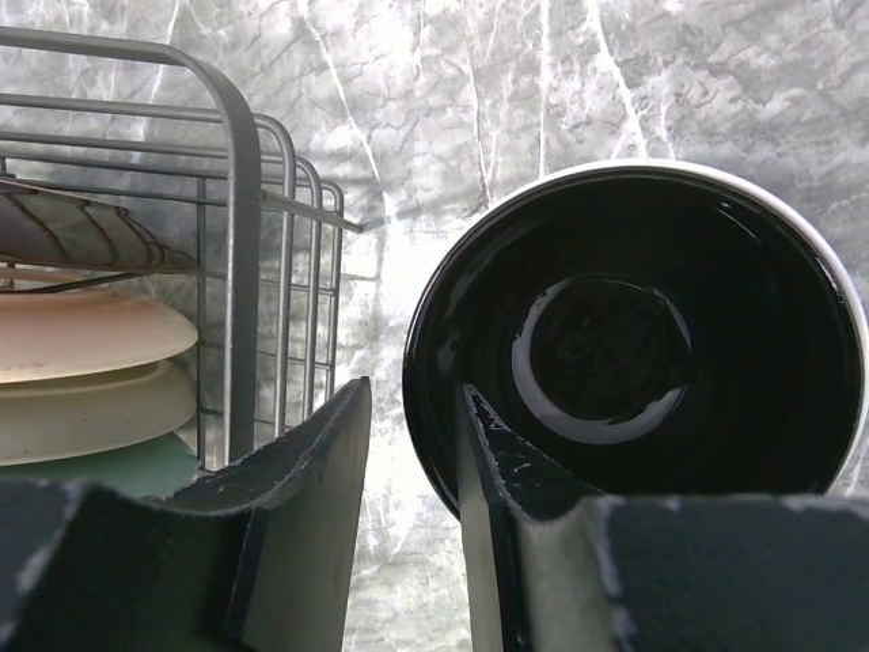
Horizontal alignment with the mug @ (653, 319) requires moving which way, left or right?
right
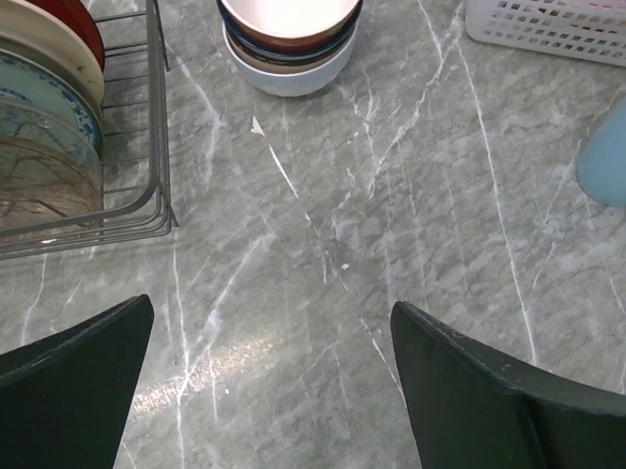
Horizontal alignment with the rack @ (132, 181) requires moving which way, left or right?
left
